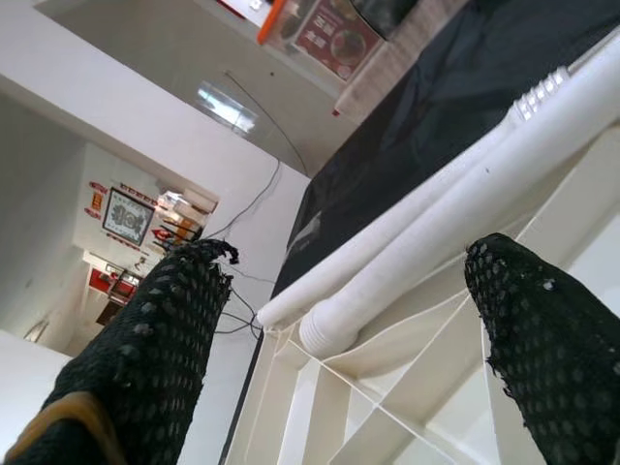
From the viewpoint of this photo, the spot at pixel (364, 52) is 1.010 metres away.
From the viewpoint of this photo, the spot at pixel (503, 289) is 0.082 metres away.
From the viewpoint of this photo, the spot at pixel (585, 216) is 0.181 metres away.
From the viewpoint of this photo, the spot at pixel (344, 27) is 0.974 metres away.
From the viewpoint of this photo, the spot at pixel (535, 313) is 0.071 metres away.
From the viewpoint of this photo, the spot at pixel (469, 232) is 0.213 metres away.
